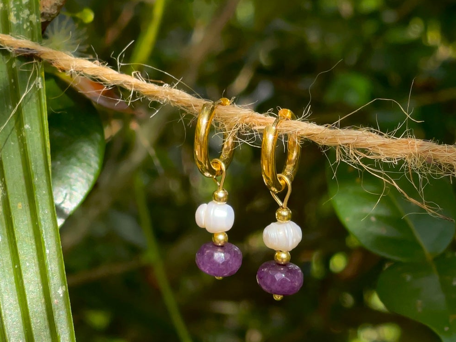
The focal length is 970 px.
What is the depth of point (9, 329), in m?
0.17
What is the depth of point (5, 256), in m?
0.18
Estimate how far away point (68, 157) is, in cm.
19.4
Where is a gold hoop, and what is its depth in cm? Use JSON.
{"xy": [271, 161], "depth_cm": 16.7}
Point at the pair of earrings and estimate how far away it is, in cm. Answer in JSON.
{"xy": [223, 211], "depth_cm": 18.0}
